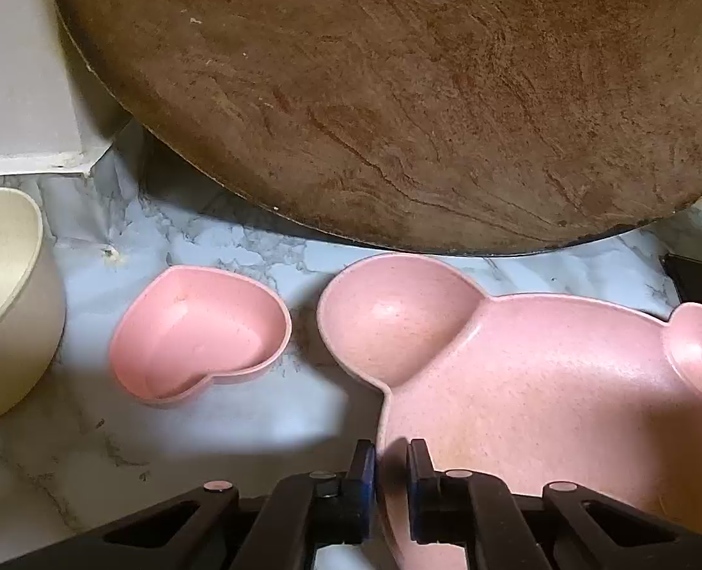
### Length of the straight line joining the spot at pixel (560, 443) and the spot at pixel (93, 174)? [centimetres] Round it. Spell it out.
twenty-five centimetres

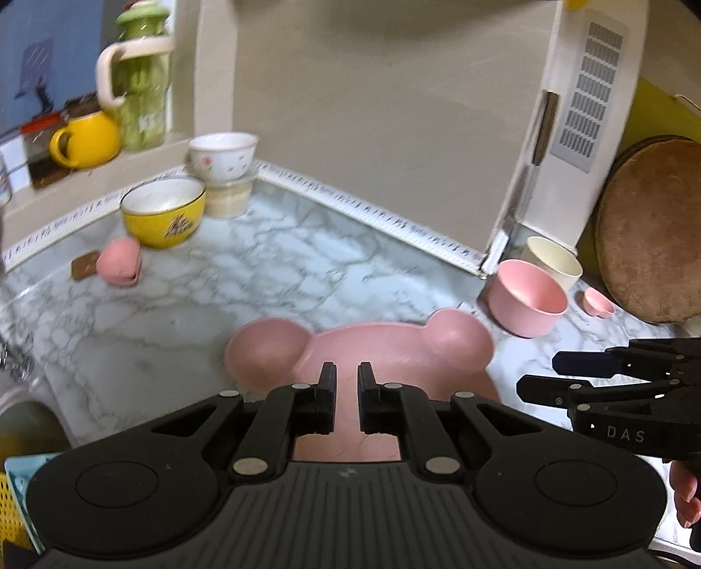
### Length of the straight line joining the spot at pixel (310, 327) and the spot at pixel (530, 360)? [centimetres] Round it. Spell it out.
twenty-seven centimetres

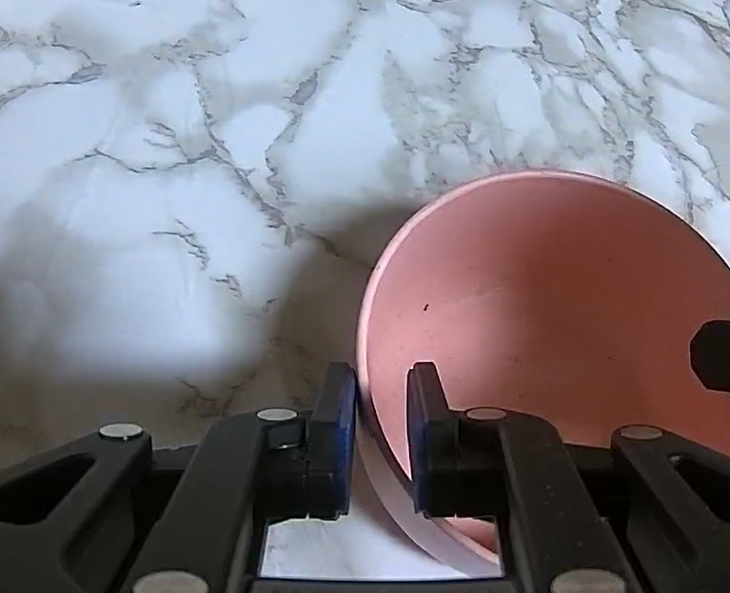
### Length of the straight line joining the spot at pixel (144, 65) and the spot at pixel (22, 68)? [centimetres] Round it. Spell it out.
five centimetres

